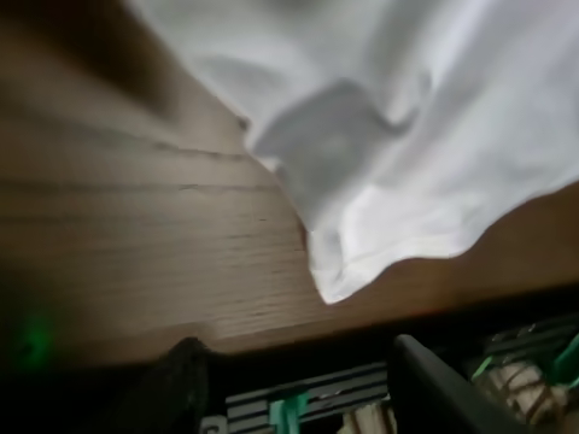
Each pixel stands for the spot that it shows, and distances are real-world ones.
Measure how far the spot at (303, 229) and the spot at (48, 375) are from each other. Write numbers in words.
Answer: fourteen centimetres
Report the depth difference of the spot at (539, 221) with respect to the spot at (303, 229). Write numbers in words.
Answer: four centimetres
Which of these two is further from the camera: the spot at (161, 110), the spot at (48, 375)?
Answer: the spot at (48, 375)
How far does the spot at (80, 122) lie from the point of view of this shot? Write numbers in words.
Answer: twelve centimetres
